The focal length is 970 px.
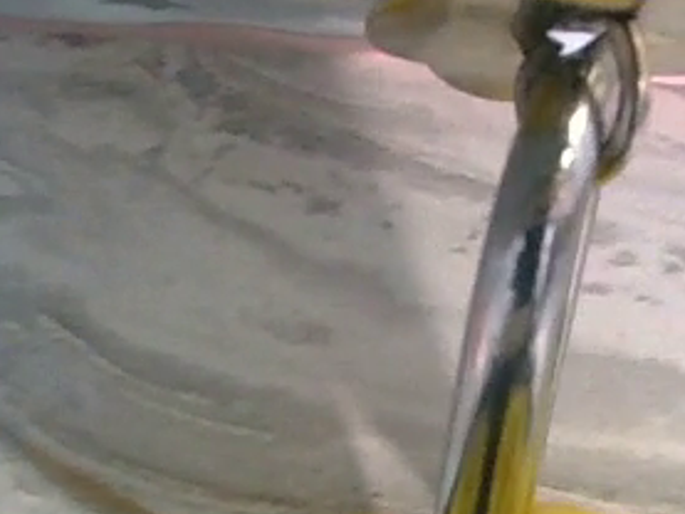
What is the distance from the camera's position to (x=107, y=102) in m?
0.092

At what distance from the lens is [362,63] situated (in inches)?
3.62

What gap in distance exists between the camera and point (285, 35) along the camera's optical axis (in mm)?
89

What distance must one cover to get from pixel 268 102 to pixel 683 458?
2.15 inches

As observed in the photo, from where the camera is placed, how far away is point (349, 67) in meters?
0.092

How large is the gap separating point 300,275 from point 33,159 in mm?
27

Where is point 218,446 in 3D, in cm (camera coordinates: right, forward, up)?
(-1.2, 9.5, -1.8)

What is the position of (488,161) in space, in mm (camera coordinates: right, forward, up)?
(14, 93, 9)

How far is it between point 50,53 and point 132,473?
0.132 ft

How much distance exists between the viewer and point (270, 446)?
9.5 centimetres

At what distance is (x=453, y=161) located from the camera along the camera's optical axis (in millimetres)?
93

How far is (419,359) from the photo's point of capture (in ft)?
0.312

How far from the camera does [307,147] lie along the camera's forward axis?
9.3cm

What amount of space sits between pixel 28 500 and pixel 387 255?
1.60 inches

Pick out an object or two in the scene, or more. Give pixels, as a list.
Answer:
- key [456,23]
